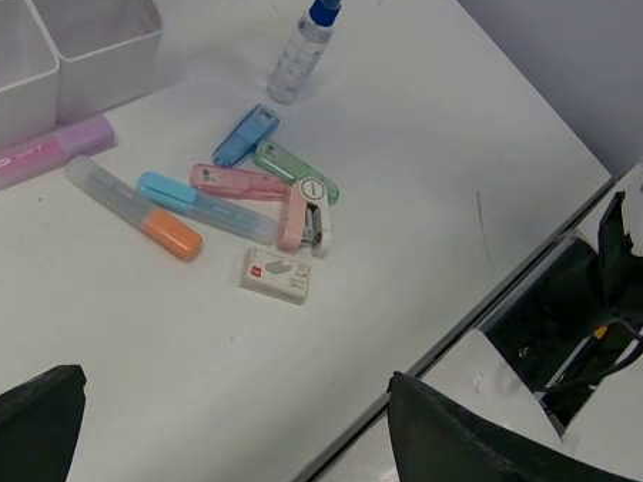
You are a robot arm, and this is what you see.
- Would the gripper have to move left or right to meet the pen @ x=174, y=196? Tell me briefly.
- Left for the pen @ x=174, y=196.
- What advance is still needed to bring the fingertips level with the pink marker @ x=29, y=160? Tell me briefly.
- 26.9 centimeters.
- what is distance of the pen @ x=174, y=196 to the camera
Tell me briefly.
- Roughly 44.2 centimeters.
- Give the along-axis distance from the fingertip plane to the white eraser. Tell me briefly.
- 22.8 centimeters more.
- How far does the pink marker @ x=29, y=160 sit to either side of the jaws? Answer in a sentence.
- That's 16.4 centimeters left.
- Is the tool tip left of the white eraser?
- Yes.
